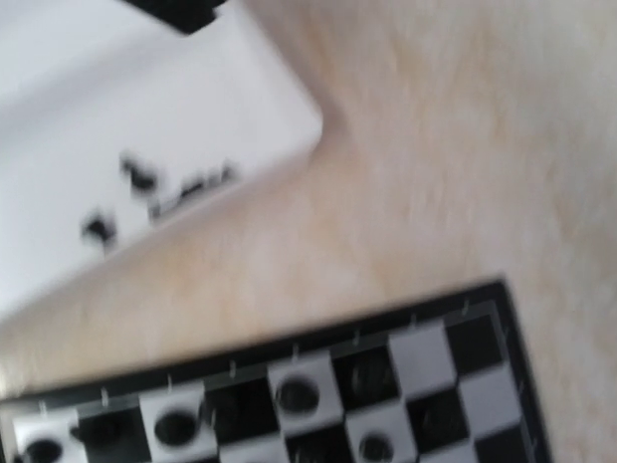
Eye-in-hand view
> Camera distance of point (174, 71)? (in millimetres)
289 mm
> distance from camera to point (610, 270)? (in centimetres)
30.6 cm
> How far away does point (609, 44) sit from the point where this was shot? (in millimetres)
356 mm
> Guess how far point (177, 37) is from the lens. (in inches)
11.6 in
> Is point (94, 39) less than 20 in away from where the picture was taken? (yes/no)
Yes
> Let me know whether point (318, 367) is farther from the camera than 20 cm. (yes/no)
Yes
